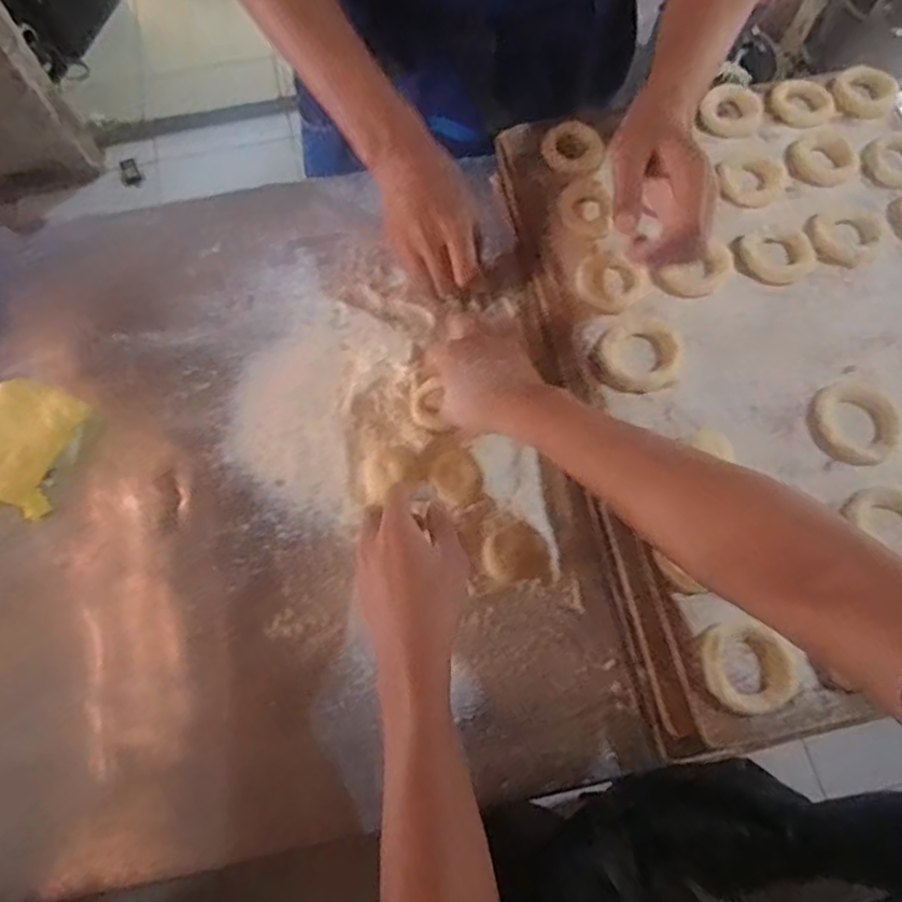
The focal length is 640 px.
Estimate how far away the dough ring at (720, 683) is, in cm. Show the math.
Edges: (701, 668), (798, 668)
Physical size ≈ 7.0 cm
Size in the image = 798 - 701 = 97 px
Depth = focal length · physical size / size in the image = 640 · 7.0 / 97 = 46.2 cm
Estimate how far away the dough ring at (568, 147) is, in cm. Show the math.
Edges: (539, 147), (605, 147)
Physical size ≈ 6.6 cm
Size in the image = 605 - 539 = 66 px
Depth = focal length · physical size / size in the image = 640 · 6.6 / 66 = 64.0 cm
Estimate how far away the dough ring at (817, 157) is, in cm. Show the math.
Edges: (785, 158), (858, 158)
Physical size ≈ 7.3 cm
Size in the image = 858 - 785 = 73 px
Depth = focal length · physical size / size in the image = 640 · 7.3 / 73 = 64.0 cm
